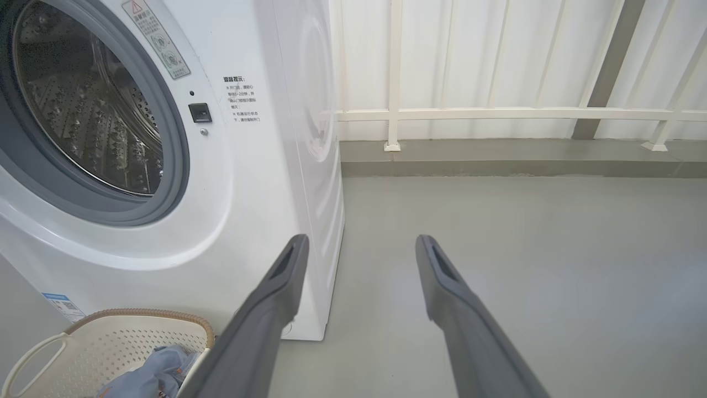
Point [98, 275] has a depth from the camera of 45.9cm.
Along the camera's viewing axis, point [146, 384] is 39.1cm out.
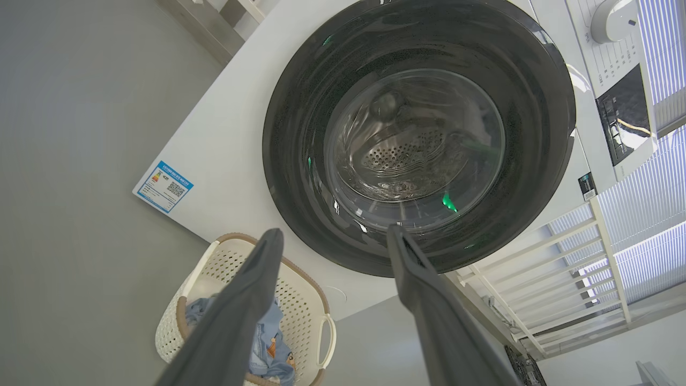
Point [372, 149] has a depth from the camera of 47.9cm.
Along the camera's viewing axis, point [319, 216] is 46.8cm out.
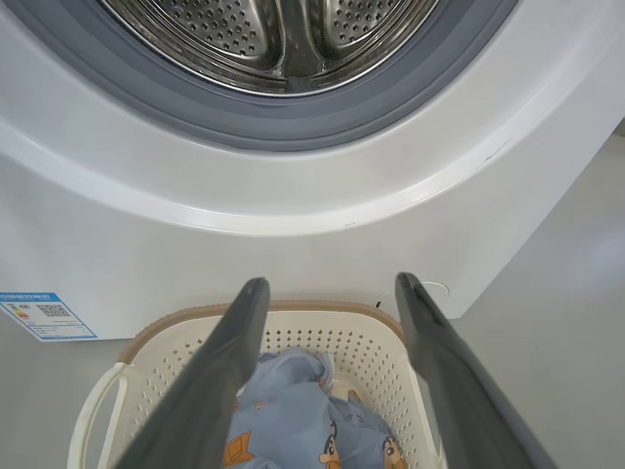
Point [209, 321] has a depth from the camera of 34.6cm.
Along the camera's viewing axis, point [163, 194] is 27.6cm out.
